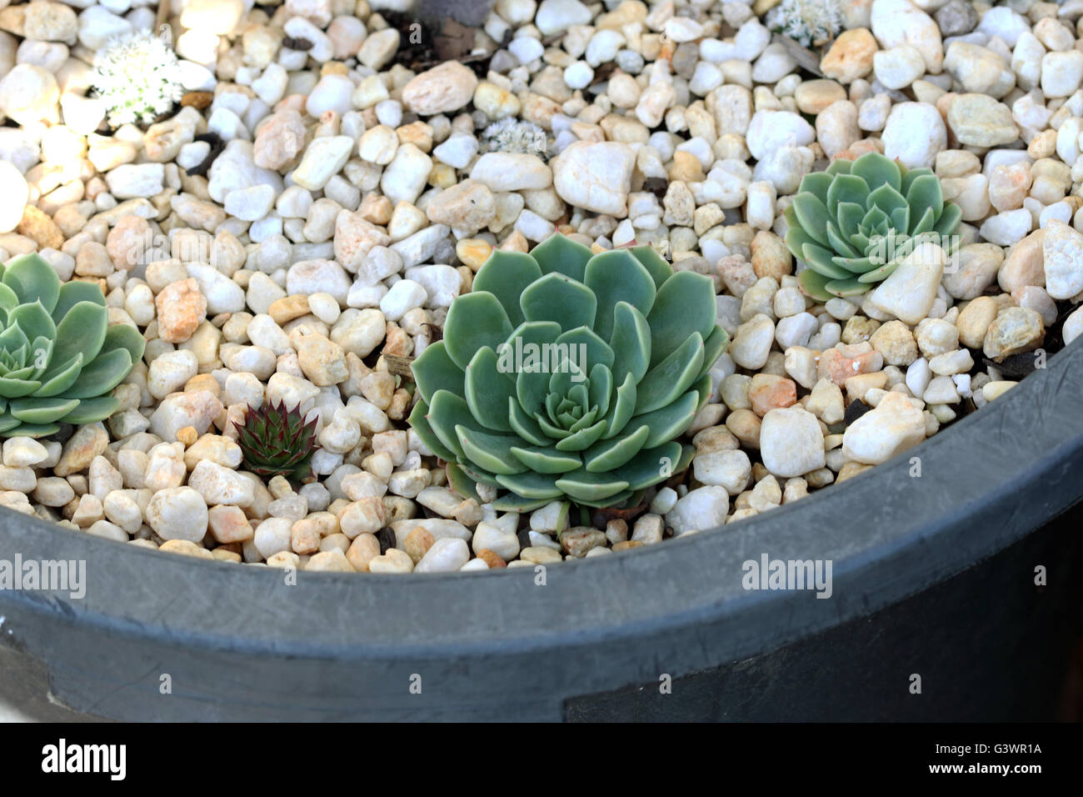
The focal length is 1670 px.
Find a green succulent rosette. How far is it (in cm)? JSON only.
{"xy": [567, 375], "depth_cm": 65.0}
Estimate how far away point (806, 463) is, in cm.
65.8
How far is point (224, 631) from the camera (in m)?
0.552
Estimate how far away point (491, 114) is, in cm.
80.8
